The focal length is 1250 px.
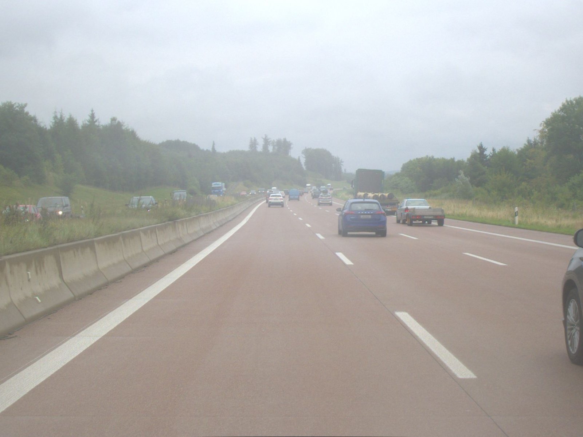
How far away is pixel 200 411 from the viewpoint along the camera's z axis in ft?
29.1

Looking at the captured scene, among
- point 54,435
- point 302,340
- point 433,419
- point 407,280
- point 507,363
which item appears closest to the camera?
point 54,435

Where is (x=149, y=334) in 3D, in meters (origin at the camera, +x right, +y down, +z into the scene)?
(-1.59, 1.30, 14.04)

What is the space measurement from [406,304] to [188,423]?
32.2ft

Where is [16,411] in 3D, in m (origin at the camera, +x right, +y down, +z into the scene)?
(-1.98, 1.38, 8.97)

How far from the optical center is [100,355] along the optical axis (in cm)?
1207

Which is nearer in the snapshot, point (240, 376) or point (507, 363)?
point (240, 376)

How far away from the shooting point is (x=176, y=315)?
53.5ft

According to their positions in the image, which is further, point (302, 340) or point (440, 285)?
point (440, 285)

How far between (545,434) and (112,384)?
12.4ft

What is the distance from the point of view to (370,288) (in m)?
21.0

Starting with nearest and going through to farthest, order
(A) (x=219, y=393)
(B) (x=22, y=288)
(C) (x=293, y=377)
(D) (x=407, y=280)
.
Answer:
1. (A) (x=219, y=393)
2. (C) (x=293, y=377)
3. (B) (x=22, y=288)
4. (D) (x=407, y=280)

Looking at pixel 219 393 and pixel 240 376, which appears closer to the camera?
pixel 219 393

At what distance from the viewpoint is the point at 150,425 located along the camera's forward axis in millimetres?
8352

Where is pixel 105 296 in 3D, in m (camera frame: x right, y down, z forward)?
(-2.86, 1.19, 19.17)

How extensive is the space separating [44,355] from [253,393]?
3327 mm

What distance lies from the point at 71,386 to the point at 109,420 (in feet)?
5.38

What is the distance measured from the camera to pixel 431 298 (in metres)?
19.1

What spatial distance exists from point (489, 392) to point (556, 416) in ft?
3.29

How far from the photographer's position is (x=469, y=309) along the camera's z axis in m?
17.2

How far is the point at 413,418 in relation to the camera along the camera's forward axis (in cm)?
870

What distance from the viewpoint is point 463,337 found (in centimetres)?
1366

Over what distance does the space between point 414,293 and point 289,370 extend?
9.02 m
